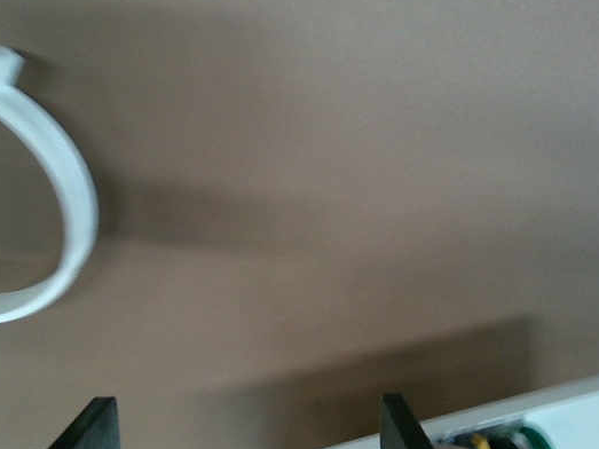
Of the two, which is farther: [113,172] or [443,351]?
[443,351]

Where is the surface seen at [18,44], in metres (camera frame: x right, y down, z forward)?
(-0.148, -0.095, 0.229)

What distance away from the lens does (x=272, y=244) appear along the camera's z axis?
11.85 inches

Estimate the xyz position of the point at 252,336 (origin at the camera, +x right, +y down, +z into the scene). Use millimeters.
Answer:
(-36, 85, 335)

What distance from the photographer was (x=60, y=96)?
0.243 metres

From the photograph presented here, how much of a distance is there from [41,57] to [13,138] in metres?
0.051

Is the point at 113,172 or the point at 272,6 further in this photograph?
the point at 113,172

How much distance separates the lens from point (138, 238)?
288mm

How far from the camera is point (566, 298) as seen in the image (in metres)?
0.351

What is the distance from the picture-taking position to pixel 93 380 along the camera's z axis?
341 mm

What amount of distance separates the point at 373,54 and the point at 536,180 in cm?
14.1

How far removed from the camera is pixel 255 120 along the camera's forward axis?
26.1 cm

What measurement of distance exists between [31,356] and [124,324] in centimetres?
8.0

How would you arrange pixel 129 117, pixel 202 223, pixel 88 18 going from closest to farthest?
pixel 88 18
pixel 129 117
pixel 202 223

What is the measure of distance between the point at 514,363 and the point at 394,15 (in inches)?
11.71

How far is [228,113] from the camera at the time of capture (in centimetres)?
25.8

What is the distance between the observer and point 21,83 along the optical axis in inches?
9.35

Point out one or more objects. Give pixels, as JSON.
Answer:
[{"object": "white C-shaped ring", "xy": [60, 186]}]
